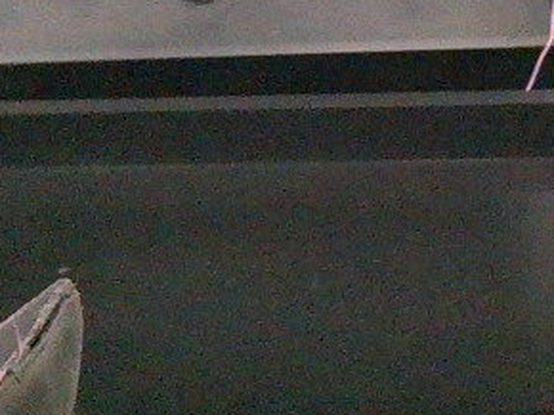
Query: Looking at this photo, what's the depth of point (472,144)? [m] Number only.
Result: 0.789
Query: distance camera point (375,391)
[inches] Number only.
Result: 22.8
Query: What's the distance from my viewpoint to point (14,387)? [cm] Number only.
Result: 8.3
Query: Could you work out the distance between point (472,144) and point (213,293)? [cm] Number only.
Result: 31.8
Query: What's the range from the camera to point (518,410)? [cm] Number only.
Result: 55.2
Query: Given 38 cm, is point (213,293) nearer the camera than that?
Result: No.
